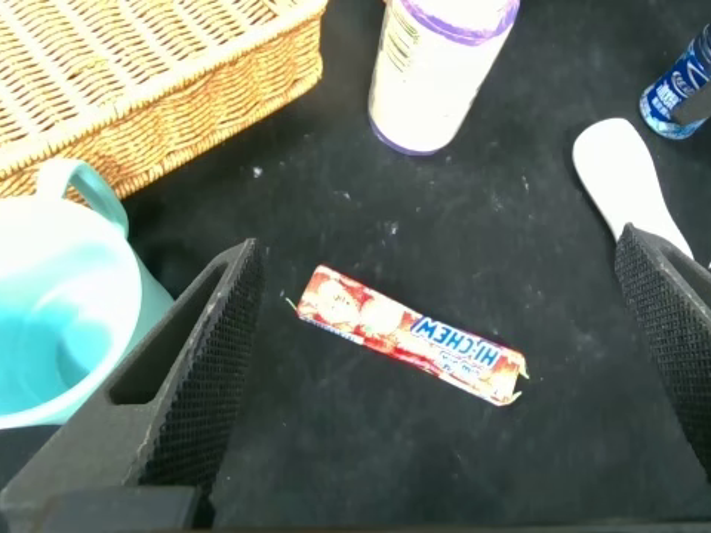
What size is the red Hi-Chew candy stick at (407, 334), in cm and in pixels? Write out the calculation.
Actual span ≈ 12.4 cm
Edges: (305, 289), (515, 382)
Apparent span = √((515 - 305)² + (382 - 289)²) = 230 px
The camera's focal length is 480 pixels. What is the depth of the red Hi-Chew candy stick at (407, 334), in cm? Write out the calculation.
Depth = focal length × actual span / apparent span = 480 × 12.4 / 230 = 25.9 cm
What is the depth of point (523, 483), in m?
0.26
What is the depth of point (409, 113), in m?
0.28
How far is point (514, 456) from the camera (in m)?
0.26
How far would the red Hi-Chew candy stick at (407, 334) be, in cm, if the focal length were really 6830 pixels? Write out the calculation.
Depth = focal length × actual span / apparent span = 6830 × 12.4 / 230 = 368.2 cm
